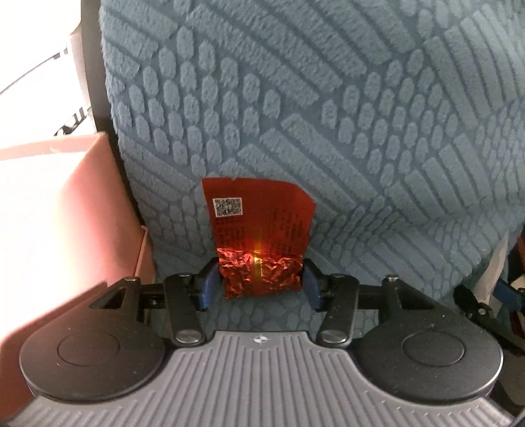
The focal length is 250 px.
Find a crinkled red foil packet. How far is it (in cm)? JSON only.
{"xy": [261, 220], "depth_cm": 12.2}
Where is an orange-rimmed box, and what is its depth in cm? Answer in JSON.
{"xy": [73, 235], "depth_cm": 7.9}
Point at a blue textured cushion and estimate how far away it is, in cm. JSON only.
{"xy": [390, 108], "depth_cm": 8.3}
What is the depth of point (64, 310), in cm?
6.6
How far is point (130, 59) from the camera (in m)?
0.072
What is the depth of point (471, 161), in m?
0.094
